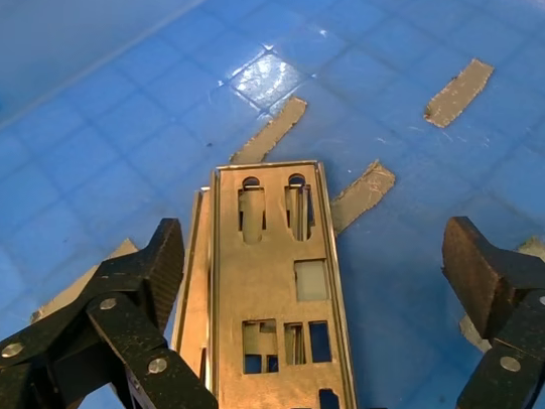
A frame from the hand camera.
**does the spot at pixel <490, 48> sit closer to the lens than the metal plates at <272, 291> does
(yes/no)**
No.

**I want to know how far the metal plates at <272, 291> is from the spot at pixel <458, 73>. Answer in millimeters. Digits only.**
144

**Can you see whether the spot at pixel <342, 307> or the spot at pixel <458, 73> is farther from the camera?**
spot at pixel <458, 73>

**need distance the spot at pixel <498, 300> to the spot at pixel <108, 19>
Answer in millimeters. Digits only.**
227

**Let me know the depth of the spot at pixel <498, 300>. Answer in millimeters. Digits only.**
121

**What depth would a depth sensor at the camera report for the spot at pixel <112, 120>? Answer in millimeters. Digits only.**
225

